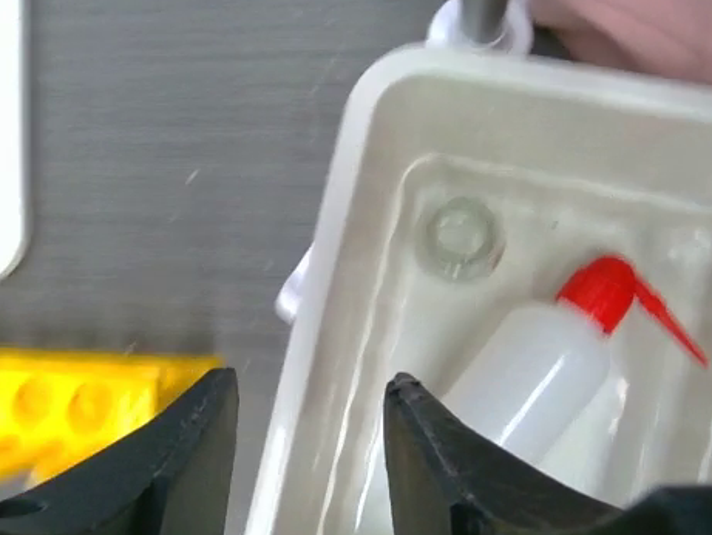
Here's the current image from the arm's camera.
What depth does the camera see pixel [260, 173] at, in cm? Around 41.7cm
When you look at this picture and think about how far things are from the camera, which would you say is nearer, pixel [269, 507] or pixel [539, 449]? Pixel [269, 507]
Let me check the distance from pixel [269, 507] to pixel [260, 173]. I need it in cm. Around 22.2cm
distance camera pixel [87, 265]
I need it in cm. Around 42.6cm
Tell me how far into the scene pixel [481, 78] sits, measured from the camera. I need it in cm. Around 26.1cm
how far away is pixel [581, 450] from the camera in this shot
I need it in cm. Around 37.8cm
